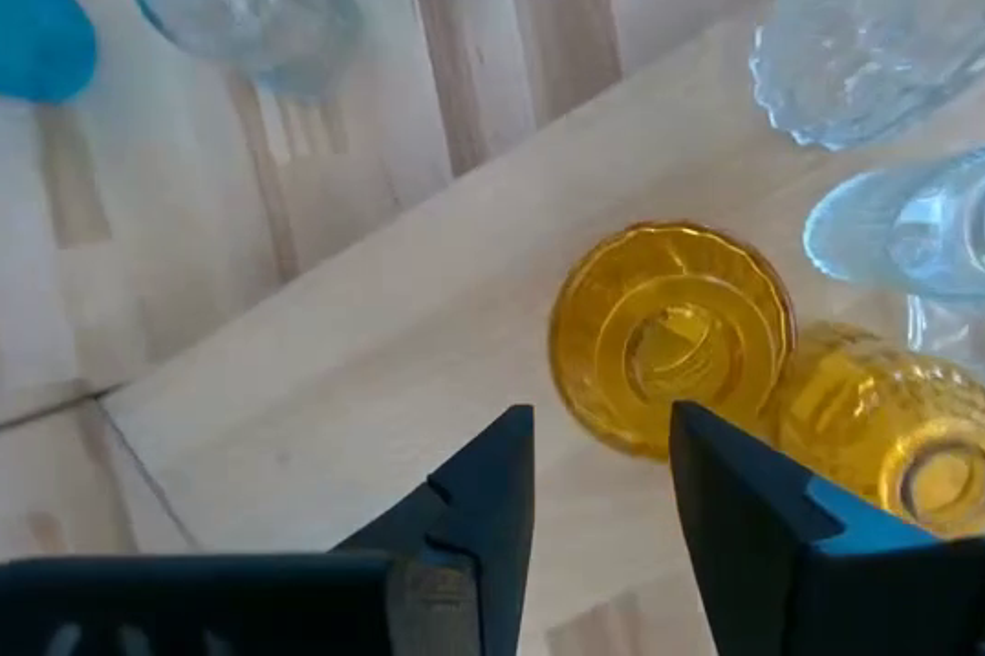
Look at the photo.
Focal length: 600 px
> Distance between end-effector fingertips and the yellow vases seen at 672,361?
Looks like 5.4 cm.
